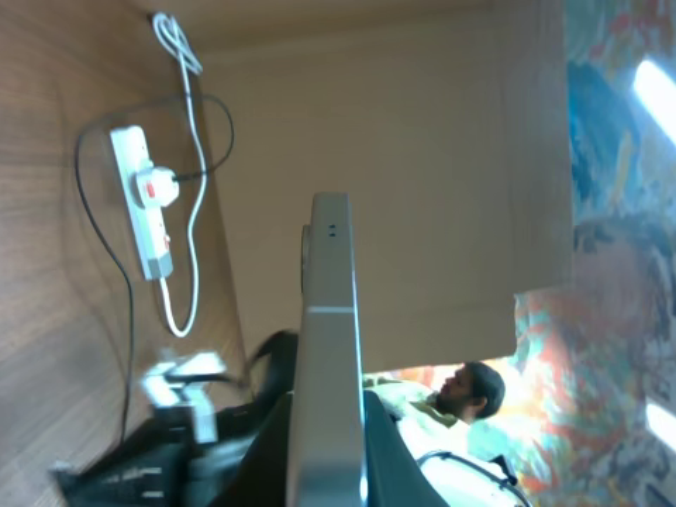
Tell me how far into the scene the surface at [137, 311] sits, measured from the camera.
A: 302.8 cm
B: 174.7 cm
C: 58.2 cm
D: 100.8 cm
C
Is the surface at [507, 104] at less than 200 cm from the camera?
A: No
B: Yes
B
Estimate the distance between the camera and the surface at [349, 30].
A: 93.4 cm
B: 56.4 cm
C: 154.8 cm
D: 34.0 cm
A
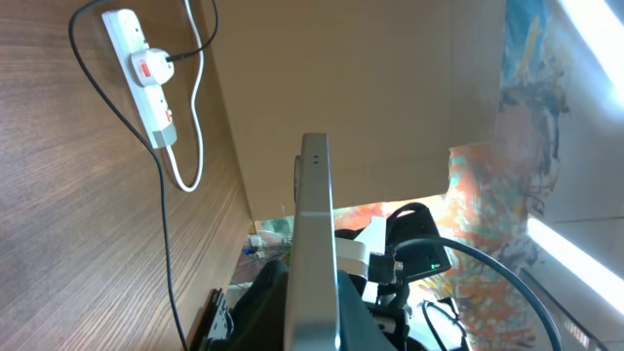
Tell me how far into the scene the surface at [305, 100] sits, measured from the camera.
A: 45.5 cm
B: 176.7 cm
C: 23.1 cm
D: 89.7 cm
D
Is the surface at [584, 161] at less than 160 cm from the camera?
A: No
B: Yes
A
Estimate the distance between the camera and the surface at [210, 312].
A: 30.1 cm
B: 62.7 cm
B
